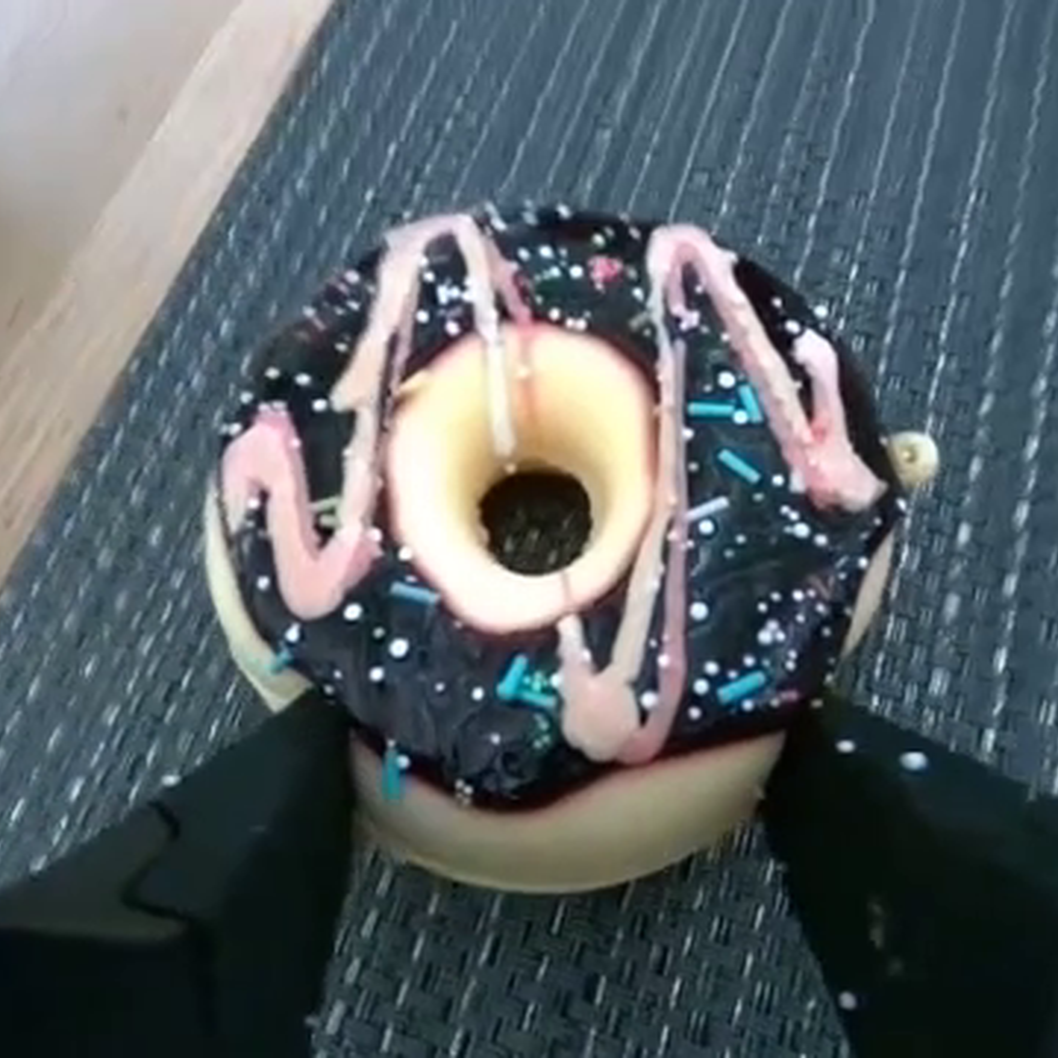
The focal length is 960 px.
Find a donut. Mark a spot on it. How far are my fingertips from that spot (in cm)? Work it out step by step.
Where the fingertips would meet: at (549, 705), depth ≈ 11.0 cm
Donut: at (565, 480), depth ≈ 11.2 cm
Forward = object depth − fingertip depth = 11.2 − 11.0 = 0.2 cm
Right of the fingertips ≈ 0.2 cm
Down from the fingertips ≈ -2.6 cm
Straight-line distance = √(forward² + right² + down²) = √(0.2² + 0.2² + (-2.6)²) = 2.6 cm
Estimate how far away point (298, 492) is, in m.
0.106
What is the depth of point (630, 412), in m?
0.105
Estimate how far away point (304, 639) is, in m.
0.099
